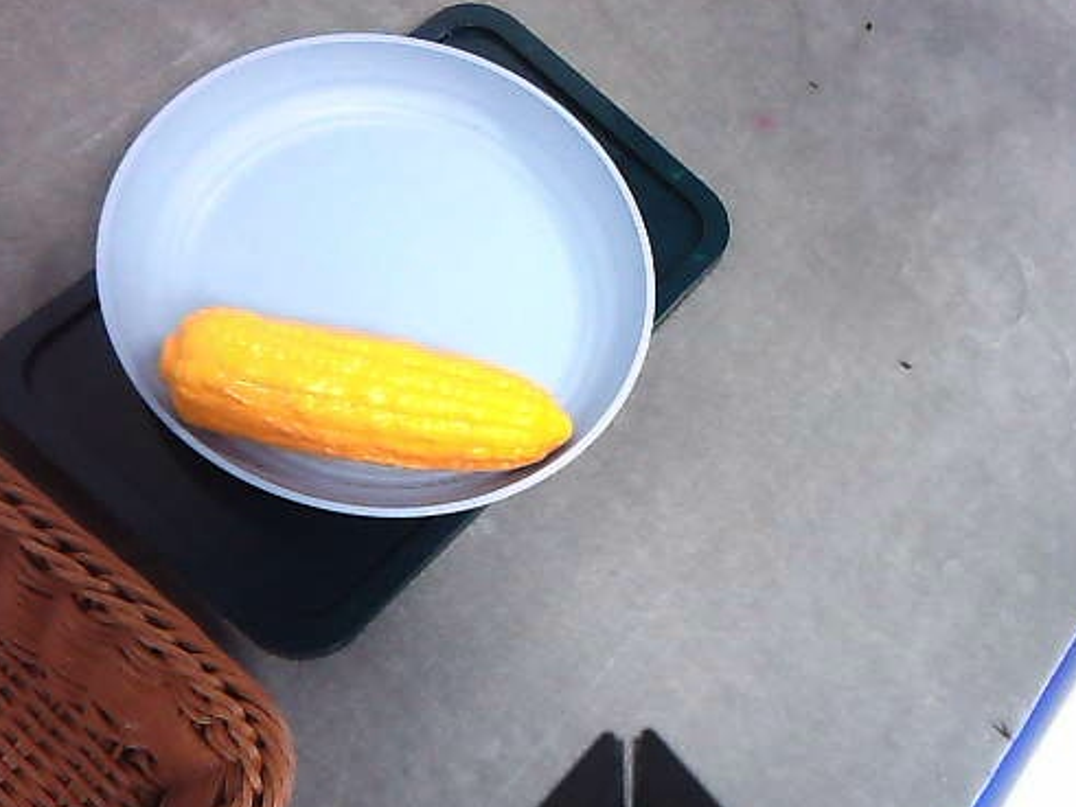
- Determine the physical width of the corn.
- ~4.6 centimeters
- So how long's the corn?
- ~14.0 centimeters
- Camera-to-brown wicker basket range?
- ~32.4 centimeters
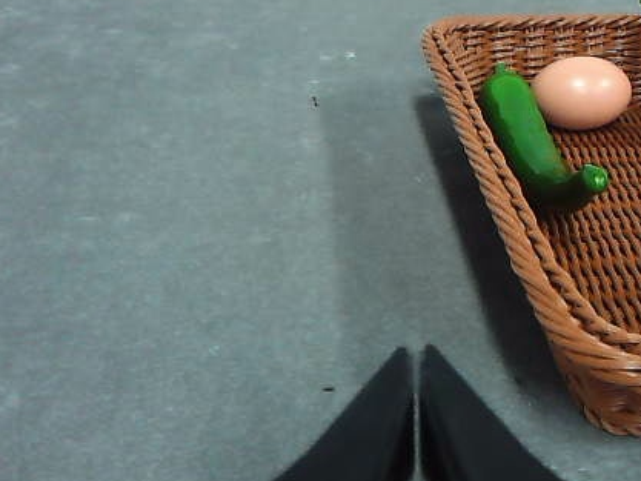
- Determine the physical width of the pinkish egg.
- ~5.8 centimeters
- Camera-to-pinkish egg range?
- ~41.0 centimeters
